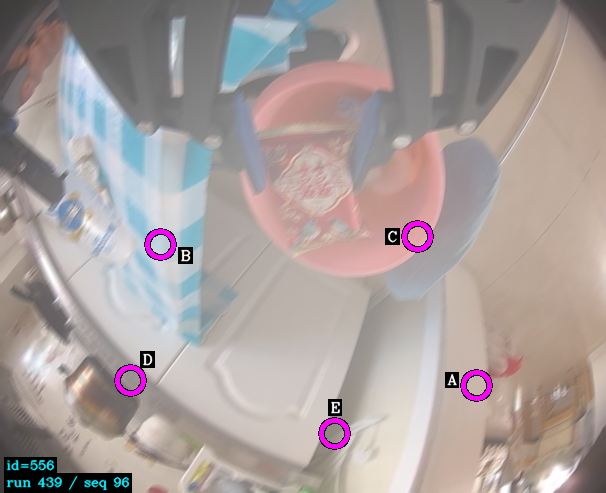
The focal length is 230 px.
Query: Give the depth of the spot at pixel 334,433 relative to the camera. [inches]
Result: Roughly 20.0 inches
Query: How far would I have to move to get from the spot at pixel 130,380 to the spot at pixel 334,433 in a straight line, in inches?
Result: Roughly 22.0 inches
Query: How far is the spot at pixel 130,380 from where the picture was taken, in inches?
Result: Roughly 13.1 inches
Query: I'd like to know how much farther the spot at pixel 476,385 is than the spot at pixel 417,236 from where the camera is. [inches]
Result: Roughly 5.8 inches
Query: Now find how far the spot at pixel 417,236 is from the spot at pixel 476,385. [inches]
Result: Roughly 18.6 inches
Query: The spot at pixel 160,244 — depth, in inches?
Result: Roughly 9.8 inches
